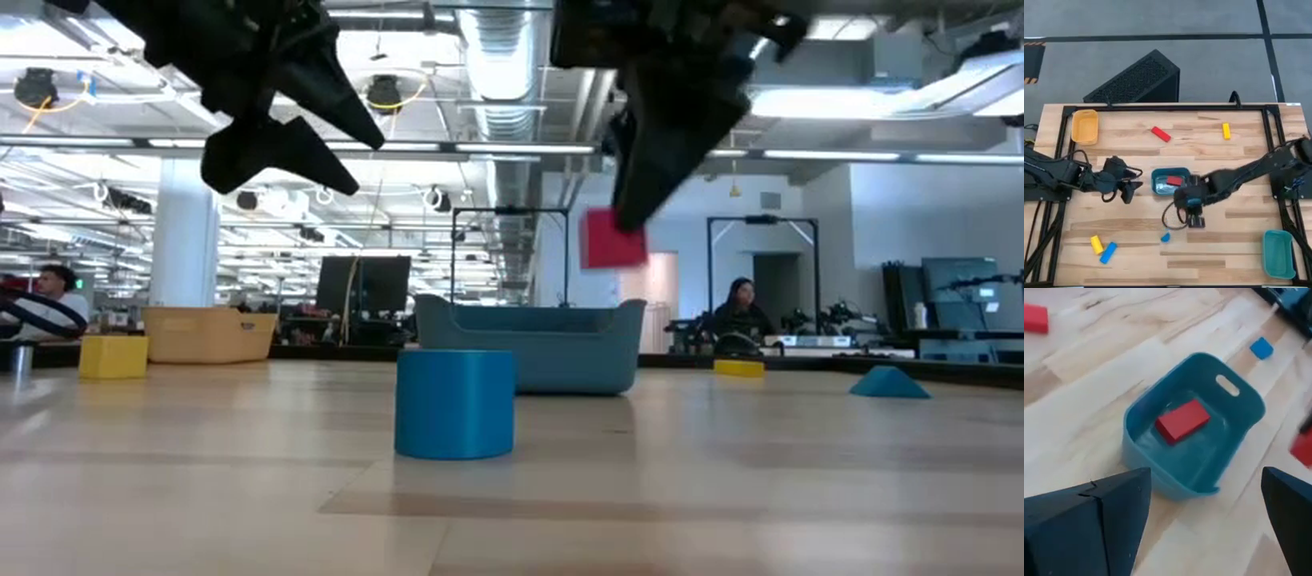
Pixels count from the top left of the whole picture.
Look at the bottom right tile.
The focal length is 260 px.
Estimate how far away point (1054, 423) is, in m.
0.248
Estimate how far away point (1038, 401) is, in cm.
25.2
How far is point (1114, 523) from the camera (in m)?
0.067
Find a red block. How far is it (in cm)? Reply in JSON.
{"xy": [1182, 420], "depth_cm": 29.0}
